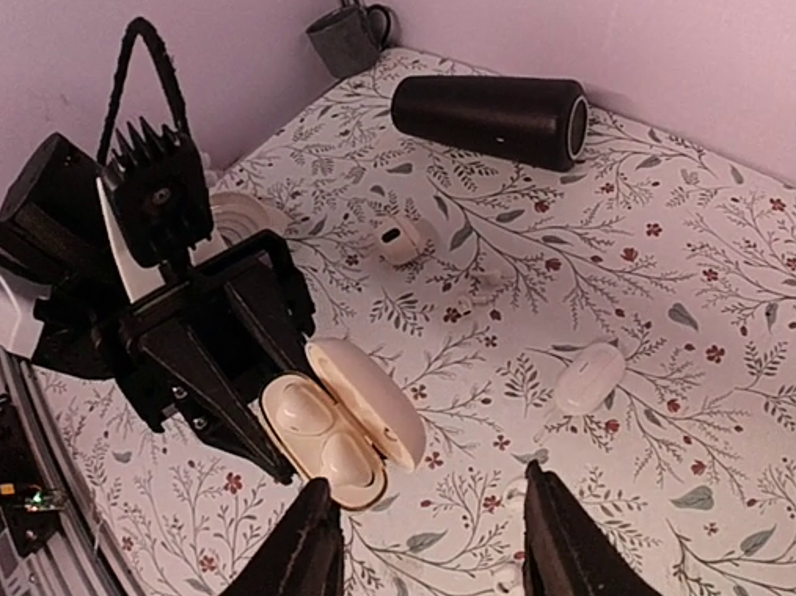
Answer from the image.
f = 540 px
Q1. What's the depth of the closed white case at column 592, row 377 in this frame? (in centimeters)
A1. 38.7

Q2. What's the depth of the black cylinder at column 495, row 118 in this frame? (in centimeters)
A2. 53.8

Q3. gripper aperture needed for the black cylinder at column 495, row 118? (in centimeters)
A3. 8.4

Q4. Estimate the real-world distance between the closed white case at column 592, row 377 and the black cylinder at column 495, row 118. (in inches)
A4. 10.9

